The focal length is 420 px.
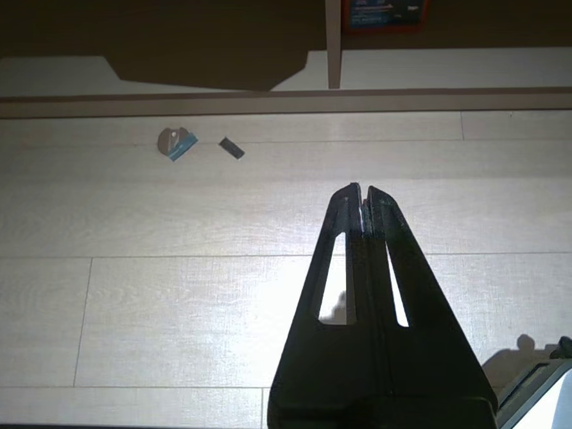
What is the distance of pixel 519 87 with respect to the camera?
24.56 inches

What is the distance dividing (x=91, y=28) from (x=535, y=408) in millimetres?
828

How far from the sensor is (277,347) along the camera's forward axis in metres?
0.636

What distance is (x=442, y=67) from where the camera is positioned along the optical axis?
2.119ft

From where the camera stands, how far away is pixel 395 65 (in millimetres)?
656

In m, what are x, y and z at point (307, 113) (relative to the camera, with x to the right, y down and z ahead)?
(0.040, -0.176, 0.735)

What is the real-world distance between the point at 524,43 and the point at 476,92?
0.115 m

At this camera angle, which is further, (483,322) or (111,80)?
(111,80)

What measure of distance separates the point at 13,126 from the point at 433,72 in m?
0.740

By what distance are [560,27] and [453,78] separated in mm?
201

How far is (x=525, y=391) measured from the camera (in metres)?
0.383

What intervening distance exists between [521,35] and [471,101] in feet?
0.425

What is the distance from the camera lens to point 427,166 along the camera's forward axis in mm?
685

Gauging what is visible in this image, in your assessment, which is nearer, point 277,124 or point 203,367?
point 203,367

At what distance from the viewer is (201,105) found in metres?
0.719

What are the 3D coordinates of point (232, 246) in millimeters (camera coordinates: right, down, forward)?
(-84, 53, 687)

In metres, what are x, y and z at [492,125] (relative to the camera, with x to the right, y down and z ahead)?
(0.357, -0.154, 0.689)

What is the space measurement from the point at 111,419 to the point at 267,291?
0.298 metres

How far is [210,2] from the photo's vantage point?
0.716 m

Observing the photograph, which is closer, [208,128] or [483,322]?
[483,322]

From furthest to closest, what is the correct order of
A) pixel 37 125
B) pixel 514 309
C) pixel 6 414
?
1. pixel 37 125
2. pixel 6 414
3. pixel 514 309

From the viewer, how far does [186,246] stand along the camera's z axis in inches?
27.43

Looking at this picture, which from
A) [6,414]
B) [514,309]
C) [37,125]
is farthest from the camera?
[37,125]
